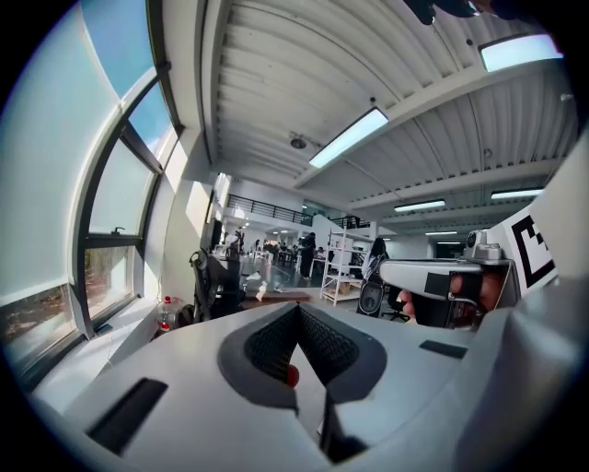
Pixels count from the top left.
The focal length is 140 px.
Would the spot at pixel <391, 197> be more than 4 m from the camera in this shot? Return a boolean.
False

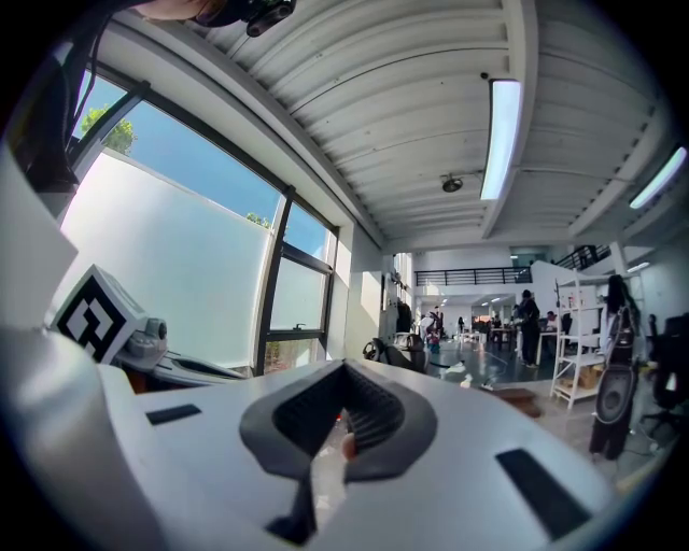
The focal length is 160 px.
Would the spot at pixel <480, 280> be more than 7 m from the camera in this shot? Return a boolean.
False

